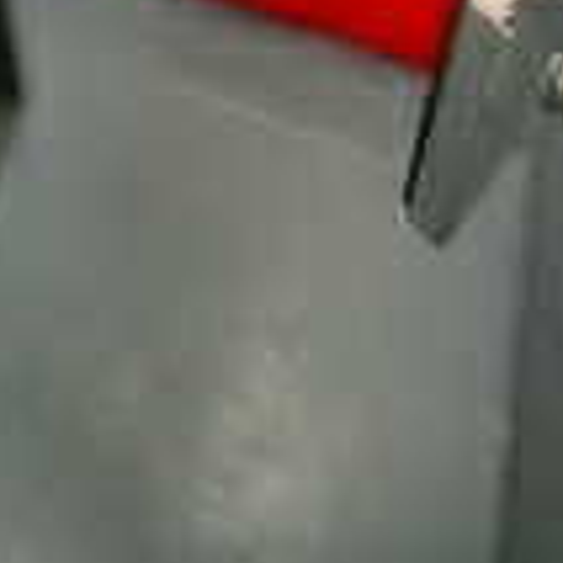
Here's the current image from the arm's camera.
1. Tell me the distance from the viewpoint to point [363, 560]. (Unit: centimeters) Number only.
29
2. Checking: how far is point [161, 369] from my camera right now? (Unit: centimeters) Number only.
30
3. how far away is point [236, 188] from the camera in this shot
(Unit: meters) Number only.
0.33
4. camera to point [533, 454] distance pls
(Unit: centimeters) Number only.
30
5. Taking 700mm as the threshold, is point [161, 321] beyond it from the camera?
no
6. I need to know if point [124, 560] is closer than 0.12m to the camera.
no
